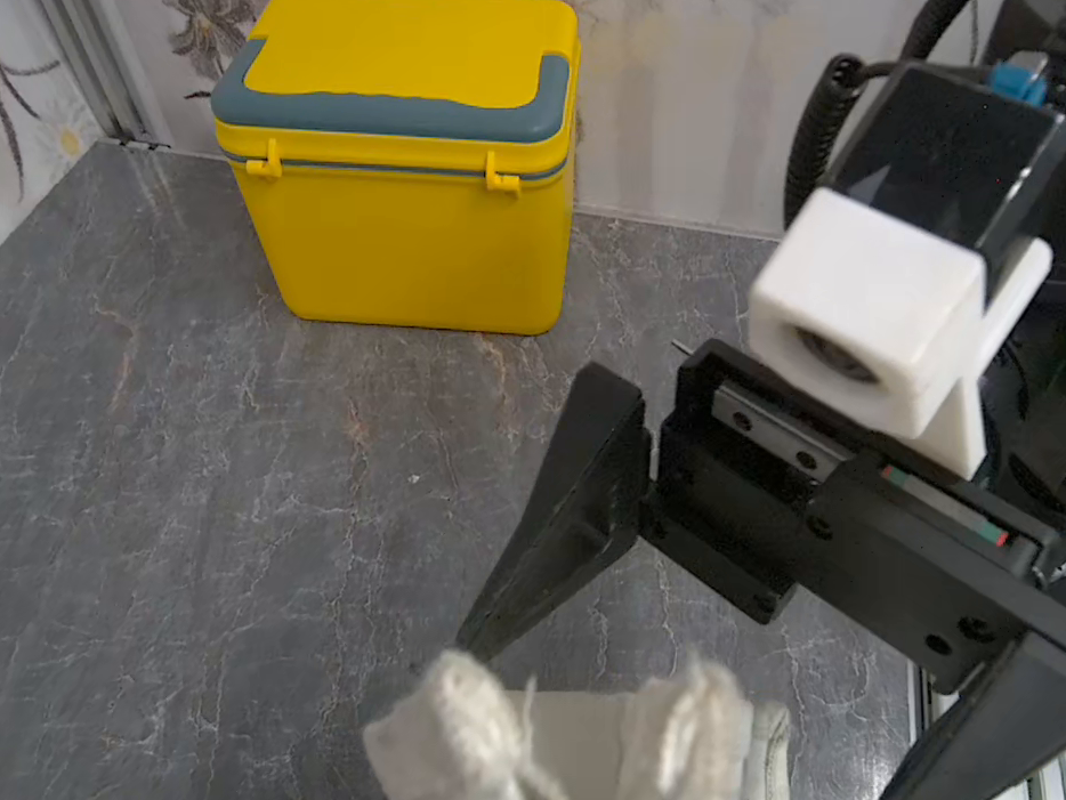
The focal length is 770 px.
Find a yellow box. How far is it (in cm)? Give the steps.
Position in the image: (405, 174)
Edges: (223, 151), (574, 169)
Apparent size = √((574 - 223)² + (169 - 151)²) = 351 px
Real size ≈ 20.0 cm
Distance = focal length × real size / apparent size = 770 × 20.0 / 351 = 43.9 cm
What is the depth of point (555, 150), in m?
0.424
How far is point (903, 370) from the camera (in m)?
0.111
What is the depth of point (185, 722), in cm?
39.6
